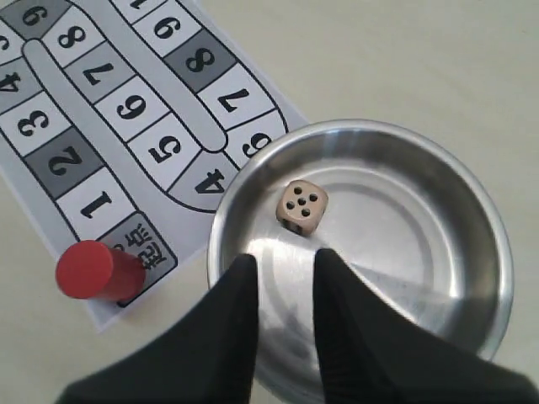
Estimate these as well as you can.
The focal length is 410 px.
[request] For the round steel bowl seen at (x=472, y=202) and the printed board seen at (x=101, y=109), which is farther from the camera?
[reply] The printed board
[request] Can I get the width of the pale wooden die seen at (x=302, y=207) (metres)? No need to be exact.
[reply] 0.03 m
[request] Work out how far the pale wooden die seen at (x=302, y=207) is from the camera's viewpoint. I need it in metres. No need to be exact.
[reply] 0.27 m
